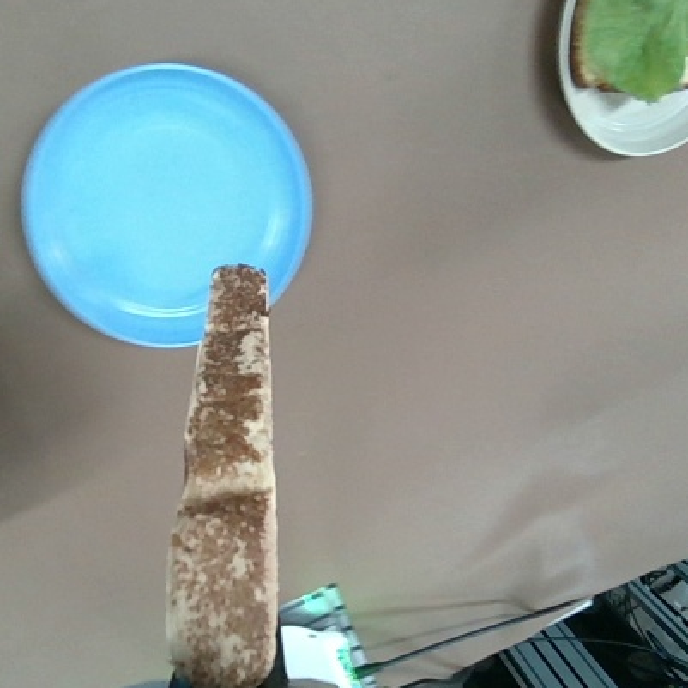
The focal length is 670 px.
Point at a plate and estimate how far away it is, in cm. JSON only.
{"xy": [165, 175], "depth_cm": 47.1}
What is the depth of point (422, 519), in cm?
71.9
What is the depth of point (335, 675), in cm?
73.5
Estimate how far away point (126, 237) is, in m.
0.484
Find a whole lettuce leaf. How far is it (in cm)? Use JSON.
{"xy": [642, 26], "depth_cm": 49.3}
